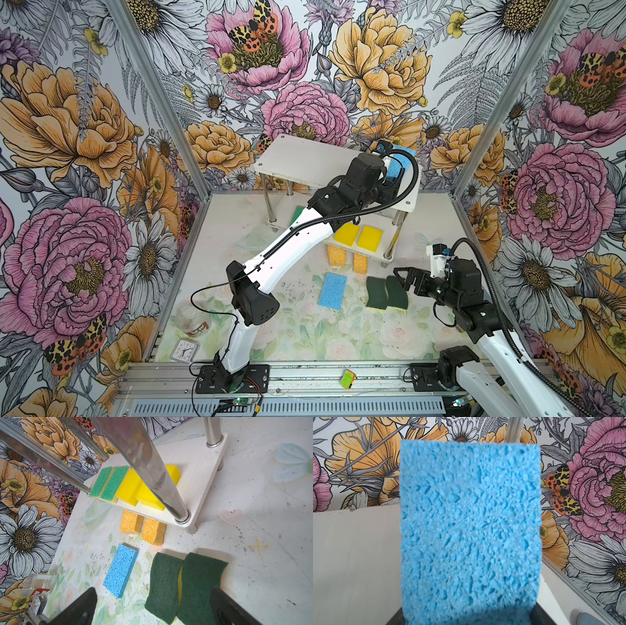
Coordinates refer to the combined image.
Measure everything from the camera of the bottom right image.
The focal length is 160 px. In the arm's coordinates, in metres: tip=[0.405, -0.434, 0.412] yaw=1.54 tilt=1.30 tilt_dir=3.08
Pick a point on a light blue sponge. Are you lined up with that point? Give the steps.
Light blue sponge: at (469, 527)
Where the gripper would land, going straight down: (469, 611)
Gap right in the image: about -0.005 m
Gap up in the image: about 0.018 m
Image right, in the arm's axes = (cos(yaw), sin(yaw)) = (cos(1.54), sin(1.54)) = (0.031, 1.000)
Image up, in the arm's axes = (-sin(yaw), cos(yaw)) = (-1.000, 0.031)
Move = gap right * image right + gap up * image up = -0.005 * (0.031, 1.000) + 0.018 * (-1.000, 0.031) = (-0.018, -0.004) m
Target = tip + move = (0.405, -0.434) + (-0.018, -0.004) = (0.387, -0.438) m
Distance to move = sqrt((-0.018)^2 + (-0.004)^2) = 0.018 m
Lined up (within 0.02 m)? 0.018 < 0.02, so yes
